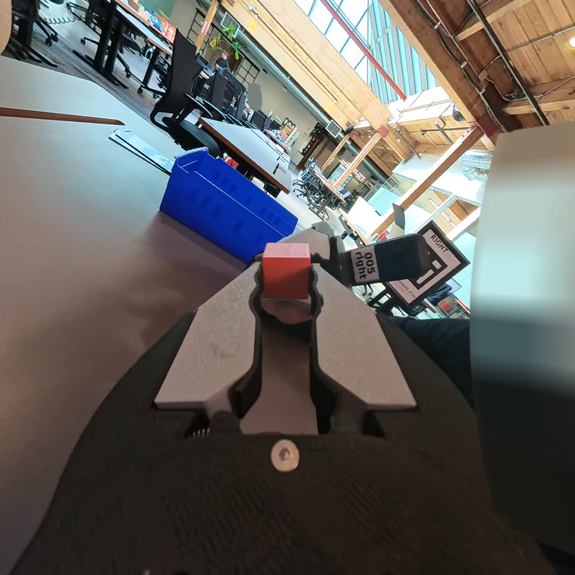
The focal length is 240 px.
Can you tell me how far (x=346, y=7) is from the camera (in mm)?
4878

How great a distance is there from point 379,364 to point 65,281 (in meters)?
0.306

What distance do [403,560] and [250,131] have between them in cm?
380.2

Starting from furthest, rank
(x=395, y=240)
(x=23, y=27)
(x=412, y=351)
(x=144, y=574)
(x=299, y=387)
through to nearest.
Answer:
1. (x=23, y=27)
2. (x=299, y=387)
3. (x=395, y=240)
4. (x=412, y=351)
5. (x=144, y=574)

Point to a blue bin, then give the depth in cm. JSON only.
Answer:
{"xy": [224, 207], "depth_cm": 43.5}

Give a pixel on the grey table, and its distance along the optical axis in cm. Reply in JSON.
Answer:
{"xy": [71, 249], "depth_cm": 27.3}

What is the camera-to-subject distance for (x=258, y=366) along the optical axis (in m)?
0.075

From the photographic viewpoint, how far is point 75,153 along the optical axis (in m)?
0.401

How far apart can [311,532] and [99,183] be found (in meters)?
0.506

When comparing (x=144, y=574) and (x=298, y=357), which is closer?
(x=144, y=574)

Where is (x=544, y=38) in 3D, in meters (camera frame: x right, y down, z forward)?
(2.798, -2.710, 2.625)

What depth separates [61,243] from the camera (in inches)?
10.61

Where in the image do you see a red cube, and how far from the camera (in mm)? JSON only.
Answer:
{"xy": [285, 271], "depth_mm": 132}

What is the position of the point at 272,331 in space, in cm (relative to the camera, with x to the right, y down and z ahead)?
(-2.6, 7.4, 40.8)

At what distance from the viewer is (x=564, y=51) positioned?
2607mm

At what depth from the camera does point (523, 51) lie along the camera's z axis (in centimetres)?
292.1

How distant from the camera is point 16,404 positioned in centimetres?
16.4

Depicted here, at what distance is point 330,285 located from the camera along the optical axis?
0.361 ft

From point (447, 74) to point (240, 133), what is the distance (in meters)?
3.358

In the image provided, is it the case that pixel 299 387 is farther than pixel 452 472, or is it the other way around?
pixel 299 387
